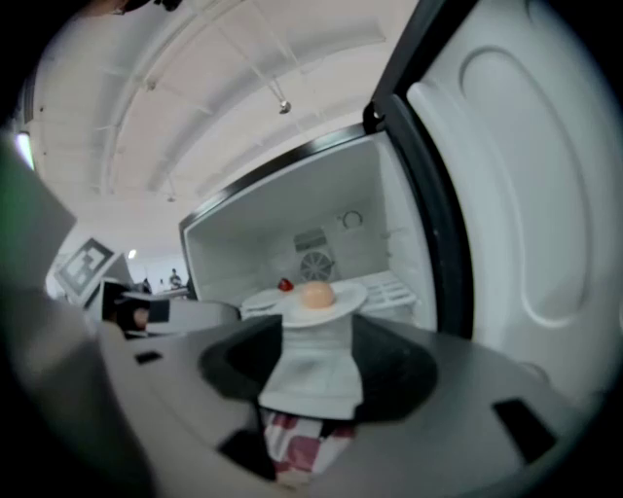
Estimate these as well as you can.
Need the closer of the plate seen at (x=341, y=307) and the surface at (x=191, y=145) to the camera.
The plate seen at (x=341, y=307)
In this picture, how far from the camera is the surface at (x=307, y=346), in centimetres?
Around 39.4 centimetres
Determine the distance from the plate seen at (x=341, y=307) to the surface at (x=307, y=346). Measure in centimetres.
Around 31.3 centimetres
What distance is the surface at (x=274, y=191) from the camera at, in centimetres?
Around 20.0 centimetres
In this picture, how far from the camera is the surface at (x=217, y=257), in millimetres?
Around 295 millimetres
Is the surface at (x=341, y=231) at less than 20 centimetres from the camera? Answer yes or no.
No
